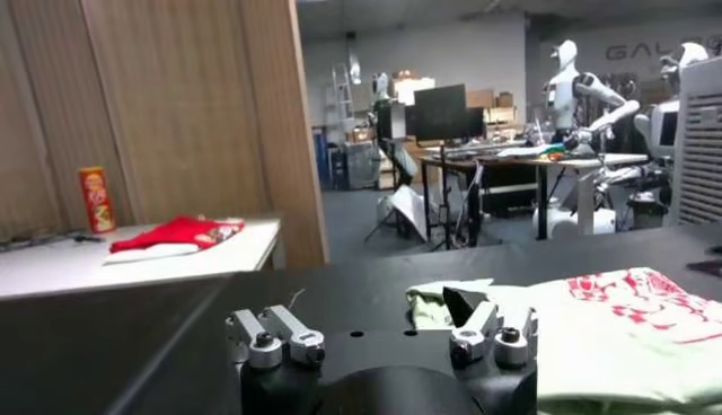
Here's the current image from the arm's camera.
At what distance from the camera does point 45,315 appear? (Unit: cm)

Close to 57 cm.

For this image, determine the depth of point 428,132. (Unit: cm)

It's 235 cm away.

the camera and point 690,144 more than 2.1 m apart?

No

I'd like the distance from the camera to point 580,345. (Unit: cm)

Estimated at 32 cm.

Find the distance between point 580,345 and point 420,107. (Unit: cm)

I'd say 217 cm.

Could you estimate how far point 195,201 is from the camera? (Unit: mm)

It's about 1403 mm away.

